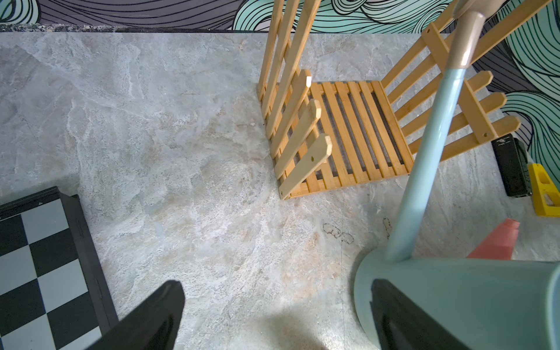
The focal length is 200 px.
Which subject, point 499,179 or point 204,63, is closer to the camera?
point 204,63

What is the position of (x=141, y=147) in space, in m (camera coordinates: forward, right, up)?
(0.303, -0.209, 0.043)

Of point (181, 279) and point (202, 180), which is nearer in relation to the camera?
point (181, 279)

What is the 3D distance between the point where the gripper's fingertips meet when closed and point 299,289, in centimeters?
22.6

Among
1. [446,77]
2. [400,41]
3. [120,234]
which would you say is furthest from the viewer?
[400,41]

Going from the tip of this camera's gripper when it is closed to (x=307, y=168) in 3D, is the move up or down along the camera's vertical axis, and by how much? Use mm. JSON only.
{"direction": "up", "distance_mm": 60}

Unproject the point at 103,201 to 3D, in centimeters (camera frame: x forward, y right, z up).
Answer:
(26.9, -23.8, -3.2)

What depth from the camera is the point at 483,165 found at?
465 millimetres

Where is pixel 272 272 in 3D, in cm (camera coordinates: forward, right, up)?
(29.1, -0.7, -13.2)

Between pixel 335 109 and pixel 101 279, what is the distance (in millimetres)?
445

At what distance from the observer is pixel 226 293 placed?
270mm

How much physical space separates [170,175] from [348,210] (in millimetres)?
300

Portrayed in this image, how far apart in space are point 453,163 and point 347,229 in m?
0.322

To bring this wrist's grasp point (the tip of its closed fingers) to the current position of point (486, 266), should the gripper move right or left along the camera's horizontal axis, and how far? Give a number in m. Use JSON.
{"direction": "right", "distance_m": 0.201}

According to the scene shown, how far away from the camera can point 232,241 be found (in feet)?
0.958

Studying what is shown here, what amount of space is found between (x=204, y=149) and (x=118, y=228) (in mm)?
156

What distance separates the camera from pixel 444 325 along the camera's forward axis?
0.600 feet

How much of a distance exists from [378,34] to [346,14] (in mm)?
124

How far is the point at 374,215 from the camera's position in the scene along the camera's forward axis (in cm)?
35.8

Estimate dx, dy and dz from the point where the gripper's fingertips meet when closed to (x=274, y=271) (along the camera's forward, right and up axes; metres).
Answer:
(0.197, -0.003, -0.081)

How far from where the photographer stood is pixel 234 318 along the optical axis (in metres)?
0.263

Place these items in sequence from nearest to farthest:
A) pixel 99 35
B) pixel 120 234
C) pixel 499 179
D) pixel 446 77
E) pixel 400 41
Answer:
1. pixel 446 77
2. pixel 120 234
3. pixel 99 35
4. pixel 499 179
5. pixel 400 41

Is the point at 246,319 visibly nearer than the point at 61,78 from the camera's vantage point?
Yes

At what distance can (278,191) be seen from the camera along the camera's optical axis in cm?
33.2

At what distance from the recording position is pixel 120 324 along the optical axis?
6.8 centimetres

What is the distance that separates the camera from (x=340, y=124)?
0.391 metres

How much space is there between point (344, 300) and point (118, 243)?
0.330 metres
